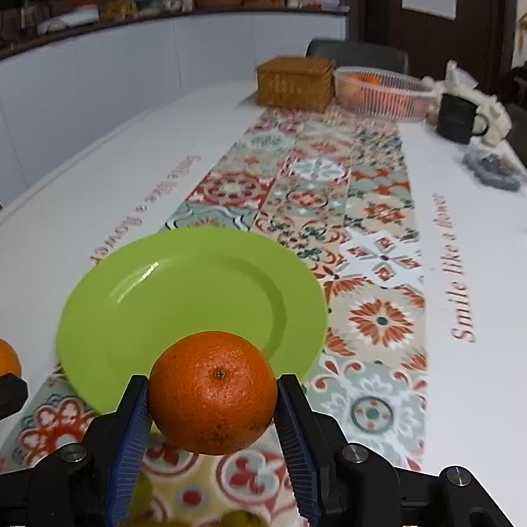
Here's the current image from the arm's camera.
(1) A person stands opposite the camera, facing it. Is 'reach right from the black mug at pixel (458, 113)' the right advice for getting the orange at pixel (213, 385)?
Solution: yes
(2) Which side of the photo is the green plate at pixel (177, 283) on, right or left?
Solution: left
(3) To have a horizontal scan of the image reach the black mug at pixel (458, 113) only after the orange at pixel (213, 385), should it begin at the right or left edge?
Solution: left
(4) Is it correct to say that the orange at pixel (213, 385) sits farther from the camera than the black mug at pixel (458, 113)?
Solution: no
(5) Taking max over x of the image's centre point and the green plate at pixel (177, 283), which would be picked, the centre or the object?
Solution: the centre
